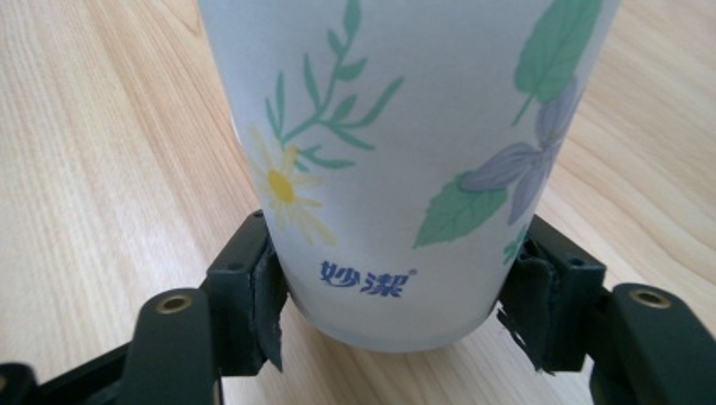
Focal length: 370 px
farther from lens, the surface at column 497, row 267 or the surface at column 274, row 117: The surface at column 497, row 267
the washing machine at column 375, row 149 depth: Not visible
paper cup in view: Yes
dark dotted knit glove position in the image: Not in frame
